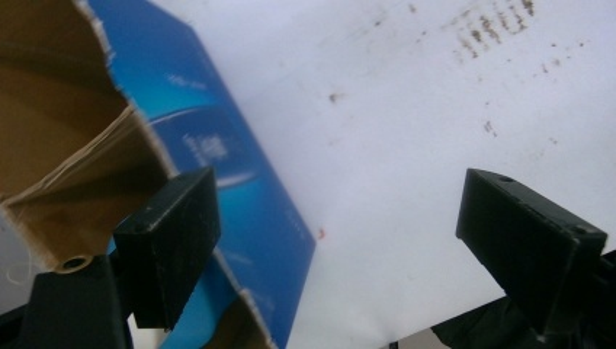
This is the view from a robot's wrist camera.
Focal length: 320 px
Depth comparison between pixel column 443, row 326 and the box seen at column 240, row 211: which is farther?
Of pixel column 443, row 326 and the box seen at column 240, row 211, the one sitting further away is pixel column 443, row 326.

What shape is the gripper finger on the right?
It is a chunky, angular block with flat faces.

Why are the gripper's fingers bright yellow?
They're black, not yellow.

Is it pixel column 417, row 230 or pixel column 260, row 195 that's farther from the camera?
Ranking pixel column 417, row 230 and pixel column 260, row 195 by depth, the farther comes out as pixel column 417, row 230.

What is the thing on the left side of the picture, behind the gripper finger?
It is an open cardboard box with a printed outside.

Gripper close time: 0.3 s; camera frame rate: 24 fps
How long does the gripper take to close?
The gripper takes 0.3 s to close.

